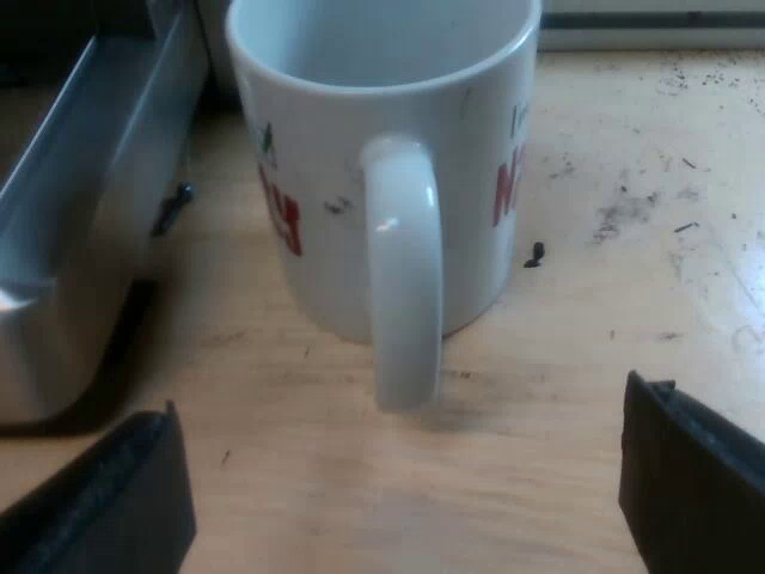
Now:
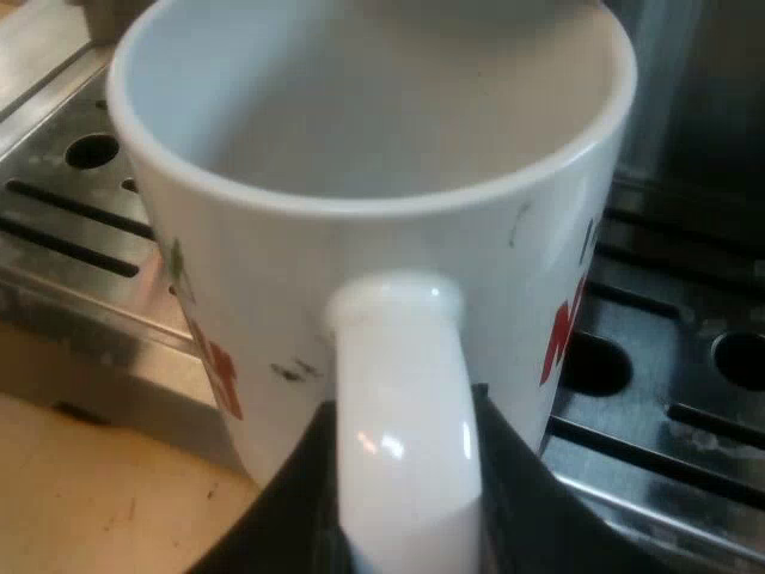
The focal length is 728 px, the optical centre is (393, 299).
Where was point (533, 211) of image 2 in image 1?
moved
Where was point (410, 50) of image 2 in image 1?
out of view
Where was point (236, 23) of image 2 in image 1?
out of view
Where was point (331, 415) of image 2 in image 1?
on the gripper
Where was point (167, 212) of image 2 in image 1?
moved
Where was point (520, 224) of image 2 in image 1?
moved
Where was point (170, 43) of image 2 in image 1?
out of view
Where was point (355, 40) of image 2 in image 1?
out of view
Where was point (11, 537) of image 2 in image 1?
out of view
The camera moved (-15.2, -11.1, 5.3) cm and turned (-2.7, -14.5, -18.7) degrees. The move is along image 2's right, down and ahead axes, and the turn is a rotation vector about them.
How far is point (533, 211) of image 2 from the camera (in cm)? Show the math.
Same point in image 1: it moved, so can't triangulate
Depth by eye ≈ 10.7 cm
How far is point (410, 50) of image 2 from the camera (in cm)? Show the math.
Same point in image 1: out of view, so can't triangulate
Depth by eye ≈ 16.7 cm
